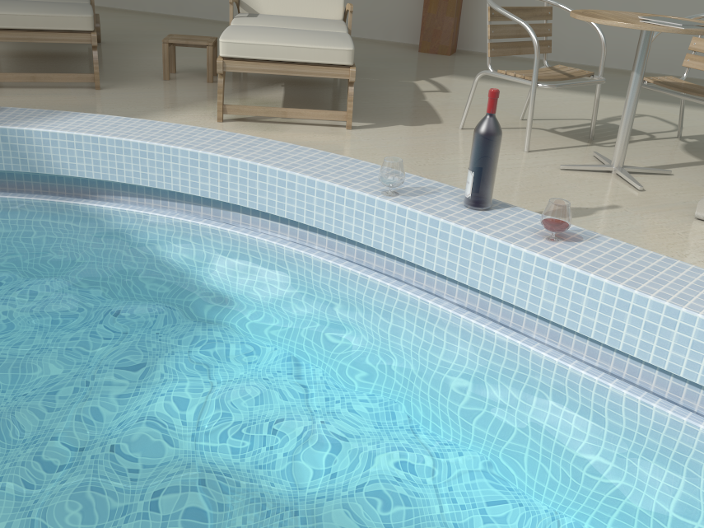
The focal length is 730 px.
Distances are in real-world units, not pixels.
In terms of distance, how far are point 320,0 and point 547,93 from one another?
177 centimetres

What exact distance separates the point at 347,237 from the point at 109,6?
20.5 ft

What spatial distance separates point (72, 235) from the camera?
304 cm

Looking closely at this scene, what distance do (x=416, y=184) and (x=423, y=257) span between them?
370 mm

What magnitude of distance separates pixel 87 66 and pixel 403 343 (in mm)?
3611

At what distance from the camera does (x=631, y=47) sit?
641 cm

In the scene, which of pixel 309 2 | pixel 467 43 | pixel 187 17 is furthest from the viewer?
pixel 187 17

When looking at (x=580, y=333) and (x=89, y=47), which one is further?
(x=89, y=47)

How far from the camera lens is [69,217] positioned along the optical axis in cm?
322

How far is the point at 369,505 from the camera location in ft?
5.73

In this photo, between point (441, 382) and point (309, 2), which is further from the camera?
point (309, 2)

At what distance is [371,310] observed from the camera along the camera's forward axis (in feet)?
8.62

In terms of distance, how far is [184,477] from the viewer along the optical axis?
179 centimetres

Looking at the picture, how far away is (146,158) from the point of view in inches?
126

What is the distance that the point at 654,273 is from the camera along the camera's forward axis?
2267 millimetres

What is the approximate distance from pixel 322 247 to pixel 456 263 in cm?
73

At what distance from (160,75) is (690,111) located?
3.67 metres

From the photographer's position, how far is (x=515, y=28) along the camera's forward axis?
13.0 feet

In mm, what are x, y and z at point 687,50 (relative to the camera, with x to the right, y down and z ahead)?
(2909, -1851, 6285)

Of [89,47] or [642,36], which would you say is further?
[89,47]

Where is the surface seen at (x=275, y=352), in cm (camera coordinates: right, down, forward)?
(-24, 28, 233)

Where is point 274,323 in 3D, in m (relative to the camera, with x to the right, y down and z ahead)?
(-0.26, 0.20, 2.50)

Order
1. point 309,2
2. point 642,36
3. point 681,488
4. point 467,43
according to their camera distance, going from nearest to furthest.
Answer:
point 681,488 → point 642,36 → point 309,2 → point 467,43
